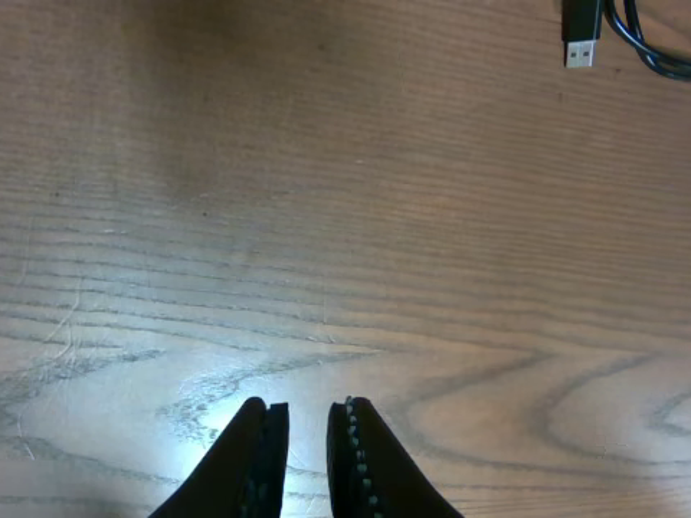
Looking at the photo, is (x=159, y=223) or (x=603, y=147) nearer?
(x=159, y=223)

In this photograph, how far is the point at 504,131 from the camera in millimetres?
250

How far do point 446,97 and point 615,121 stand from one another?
105 mm

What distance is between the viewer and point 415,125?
234 mm

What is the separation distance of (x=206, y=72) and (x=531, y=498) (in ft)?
1.03

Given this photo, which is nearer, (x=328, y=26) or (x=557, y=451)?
(x=328, y=26)

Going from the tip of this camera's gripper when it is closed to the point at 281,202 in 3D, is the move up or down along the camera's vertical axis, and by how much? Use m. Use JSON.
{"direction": "up", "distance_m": 0.061}

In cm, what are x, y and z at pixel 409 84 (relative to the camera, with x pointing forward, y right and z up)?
(22.9, 3.0, 8.5)

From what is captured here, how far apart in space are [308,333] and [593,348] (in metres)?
0.18

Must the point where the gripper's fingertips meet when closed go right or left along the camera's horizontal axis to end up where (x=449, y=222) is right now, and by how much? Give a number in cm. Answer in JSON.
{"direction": "right", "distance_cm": 6.3}

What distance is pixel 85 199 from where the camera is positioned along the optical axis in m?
0.19

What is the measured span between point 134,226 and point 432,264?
14.9 centimetres

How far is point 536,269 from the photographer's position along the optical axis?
0.27m

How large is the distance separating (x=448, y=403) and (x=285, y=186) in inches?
6.12

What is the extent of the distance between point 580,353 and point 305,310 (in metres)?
0.18

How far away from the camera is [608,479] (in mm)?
326

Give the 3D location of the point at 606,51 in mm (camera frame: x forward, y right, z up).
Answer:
(260, 139, 112)

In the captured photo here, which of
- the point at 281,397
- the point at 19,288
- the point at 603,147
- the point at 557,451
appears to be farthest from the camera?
the point at 557,451

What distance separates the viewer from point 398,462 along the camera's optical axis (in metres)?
0.07

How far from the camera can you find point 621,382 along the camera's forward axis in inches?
12.24

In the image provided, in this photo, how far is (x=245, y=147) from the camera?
0.691ft

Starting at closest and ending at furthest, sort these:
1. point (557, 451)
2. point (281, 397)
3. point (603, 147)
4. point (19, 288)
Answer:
point (19, 288), point (281, 397), point (603, 147), point (557, 451)

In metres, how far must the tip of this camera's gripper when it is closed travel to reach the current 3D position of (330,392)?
0.16

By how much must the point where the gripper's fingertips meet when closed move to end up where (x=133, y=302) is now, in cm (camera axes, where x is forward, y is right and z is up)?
(11.3, -8.9, 1.4)

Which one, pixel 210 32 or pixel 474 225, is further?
pixel 474 225

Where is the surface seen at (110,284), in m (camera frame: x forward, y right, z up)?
(0.203, -0.107, -0.011)

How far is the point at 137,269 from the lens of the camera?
20.6 centimetres
